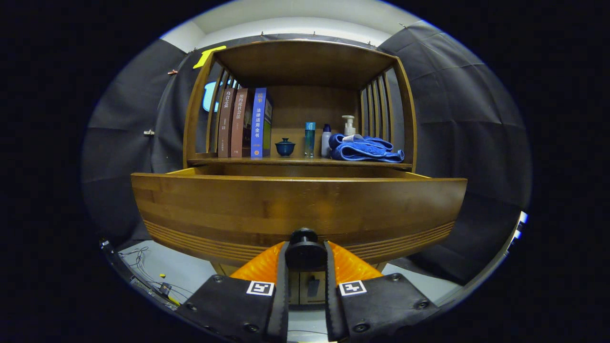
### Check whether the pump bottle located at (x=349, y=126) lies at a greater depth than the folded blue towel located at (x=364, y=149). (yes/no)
yes

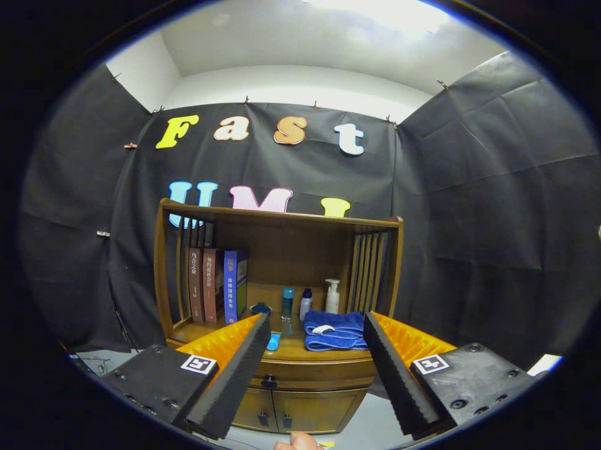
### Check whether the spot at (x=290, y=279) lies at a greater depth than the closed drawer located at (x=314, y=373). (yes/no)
yes

